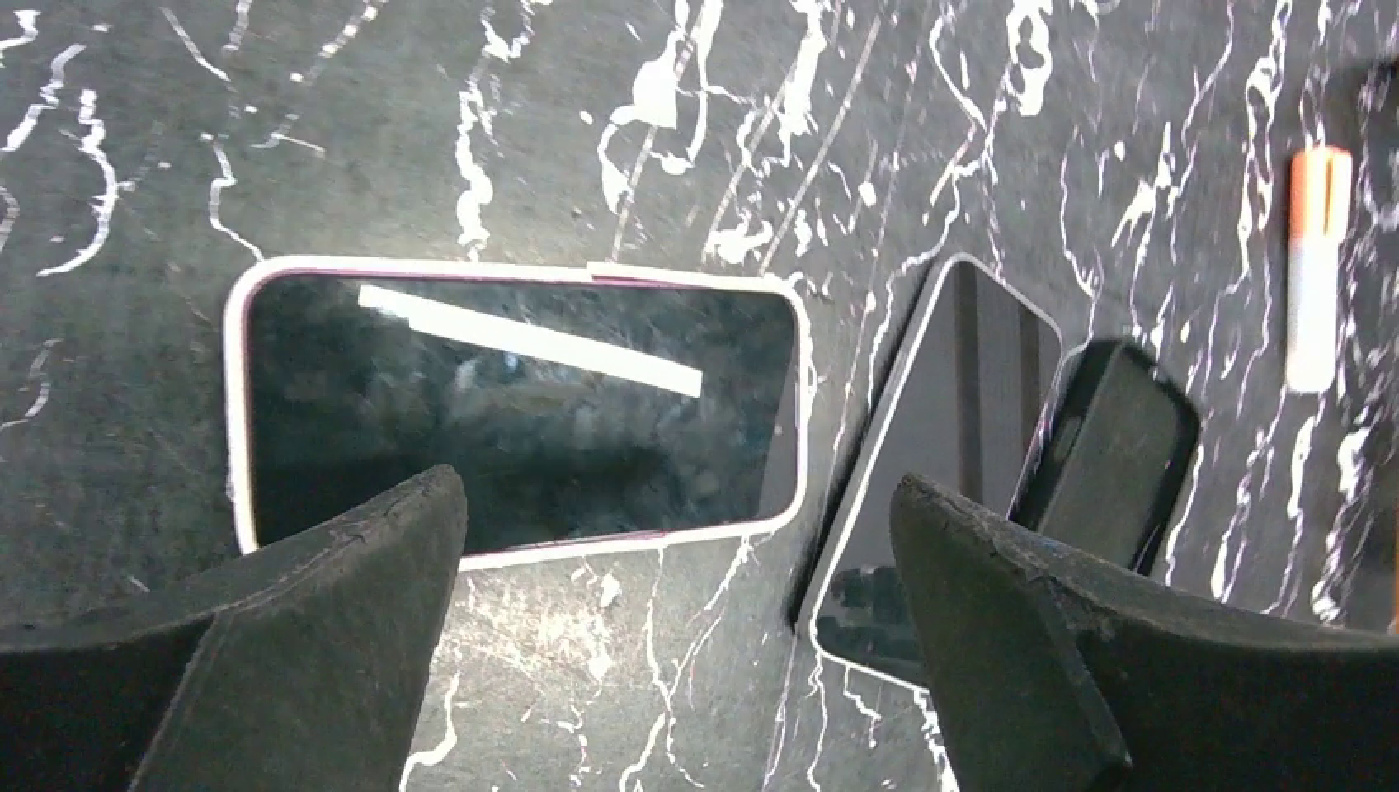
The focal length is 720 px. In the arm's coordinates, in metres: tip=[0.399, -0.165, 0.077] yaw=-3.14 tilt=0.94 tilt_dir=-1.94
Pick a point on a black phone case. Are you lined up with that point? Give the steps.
Black phone case: at (1099, 494)
Going straight down, the gripper lands at: (599, 464)
Error right in the image ~ 0.220 m
Error up in the image ~ -0.023 m
Image right, in the arm's axes = (cos(yaw), sin(yaw)) = (cos(-3.14), sin(-3.14)) = (-1.000, -0.002)
Image up, in the arm's axes = (-sin(yaw), cos(yaw)) = (0.002, -1.000)
Move = error right * image right + error up * image up = 0.220 * (-1.000, -0.002) + (-0.023) * (0.002, -1.000) = (-0.220, 0.023) m
New position = tip + move = (0.399, -0.165) + (-0.220, 0.023) = (0.179, -0.142) m
Distance to move = sqrt((-0.220)**2 + 0.023**2) = 0.221 m
Lined up (within 0.02 m)? 0.221 >= 0.02, so no
